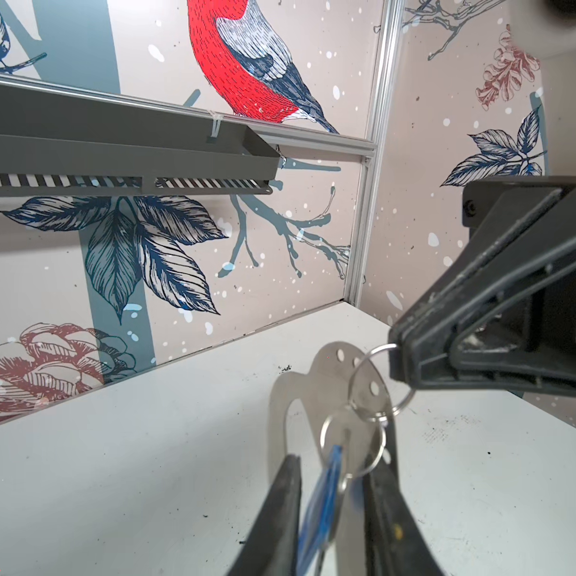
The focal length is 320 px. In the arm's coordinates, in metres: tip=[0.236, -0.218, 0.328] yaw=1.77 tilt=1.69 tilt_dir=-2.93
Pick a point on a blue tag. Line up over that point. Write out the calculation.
Blue tag: pixel (318, 514)
Going straight down, the gripper lands at: (324, 496)
Offset right in the picture ≈ -0.002 m
Offset up in the picture ≈ -0.003 m
Picture right, in the arm's axes = (cos(yaw), sin(yaw)) = (cos(1.77), sin(1.77)) = (-0.198, 0.980)
Picture up, in the arm's axes = (-sin(yaw), cos(yaw)) = (-0.980, -0.198)
Move = offset right × picture right + offset up × picture up = -0.002 × (-0.198, 0.980) + (-0.003) × (-0.980, -0.198) = (0.003, -0.001) m
New position = tip + move = (0.236, -0.218) + (0.003, -0.001) = (0.239, -0.219) m
Distance to move = √(0.003² + (-0.001)²) = 0.003 m
Lined up already (within 0.02 m)? 0.003 < 0.02, so yes
